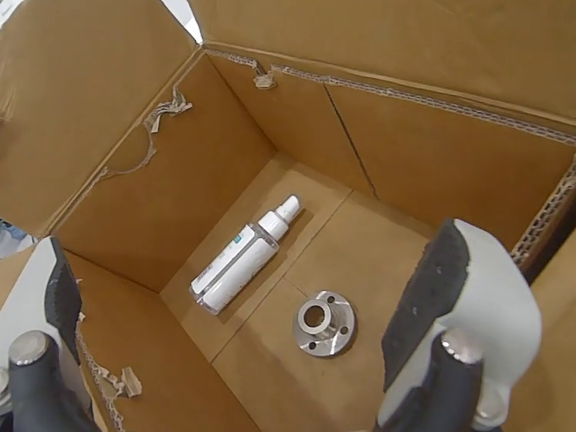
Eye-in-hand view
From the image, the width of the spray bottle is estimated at 4 centimetres.
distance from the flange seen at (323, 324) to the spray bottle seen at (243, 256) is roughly 10 centimetres
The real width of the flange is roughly 5 centimetres.
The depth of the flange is 29 centimetres.
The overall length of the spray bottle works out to 14 centimetres.
